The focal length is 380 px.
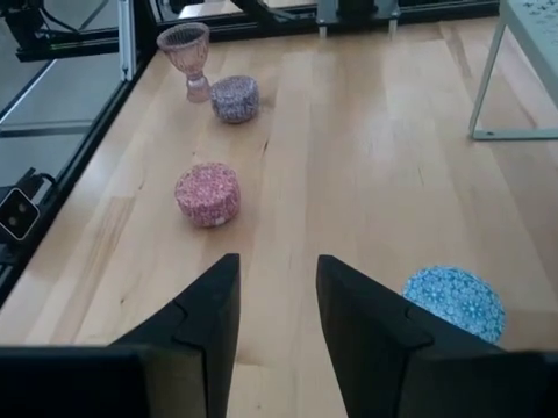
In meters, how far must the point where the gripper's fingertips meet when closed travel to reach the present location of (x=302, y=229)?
0.25

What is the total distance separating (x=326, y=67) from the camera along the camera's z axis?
55.3 centimetres

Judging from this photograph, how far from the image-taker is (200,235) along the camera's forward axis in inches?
14.51

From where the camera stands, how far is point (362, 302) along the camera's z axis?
0.08 meters

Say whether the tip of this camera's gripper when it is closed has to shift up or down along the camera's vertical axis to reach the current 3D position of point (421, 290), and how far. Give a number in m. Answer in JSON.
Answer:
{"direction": "down", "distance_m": 0.039}

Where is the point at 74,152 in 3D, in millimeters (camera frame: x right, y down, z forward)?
(-268, -74, 471)

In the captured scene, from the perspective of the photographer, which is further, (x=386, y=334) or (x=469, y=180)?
(x=469, y=180)

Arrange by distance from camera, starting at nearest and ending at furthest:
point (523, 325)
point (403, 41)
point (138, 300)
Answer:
point (523, 325) → point (138, 300) → point (403, 41)

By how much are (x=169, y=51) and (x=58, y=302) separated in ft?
1.09

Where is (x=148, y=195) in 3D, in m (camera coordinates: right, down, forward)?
(-0.148, -0.015, 0.413)

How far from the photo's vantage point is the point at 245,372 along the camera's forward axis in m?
0.28

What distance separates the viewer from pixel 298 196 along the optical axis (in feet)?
1.28

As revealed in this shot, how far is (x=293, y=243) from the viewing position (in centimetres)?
35.2

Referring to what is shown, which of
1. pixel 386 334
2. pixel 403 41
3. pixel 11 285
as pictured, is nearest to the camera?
pixel 386 334

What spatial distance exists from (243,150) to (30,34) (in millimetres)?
541

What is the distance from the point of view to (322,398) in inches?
10.32

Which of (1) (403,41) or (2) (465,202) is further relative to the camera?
(1) (403,41)

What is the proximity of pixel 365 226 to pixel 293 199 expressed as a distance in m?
0.08

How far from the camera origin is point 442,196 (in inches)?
14.62

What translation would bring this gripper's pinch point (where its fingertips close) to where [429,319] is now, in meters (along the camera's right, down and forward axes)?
(0.026, 0.002, -0.039)

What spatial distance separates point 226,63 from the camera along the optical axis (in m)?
0.60

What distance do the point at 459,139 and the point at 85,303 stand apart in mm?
414

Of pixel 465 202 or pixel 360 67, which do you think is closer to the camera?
pixel 465 202

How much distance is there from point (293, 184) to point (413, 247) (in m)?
0.14

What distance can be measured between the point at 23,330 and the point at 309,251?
10.43 inches

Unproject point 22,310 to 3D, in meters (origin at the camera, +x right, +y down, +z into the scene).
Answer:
(-0.238, 0.095, 0.328)

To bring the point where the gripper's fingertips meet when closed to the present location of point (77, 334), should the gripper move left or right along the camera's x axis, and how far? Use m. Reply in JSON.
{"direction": "left", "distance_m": 0.174}
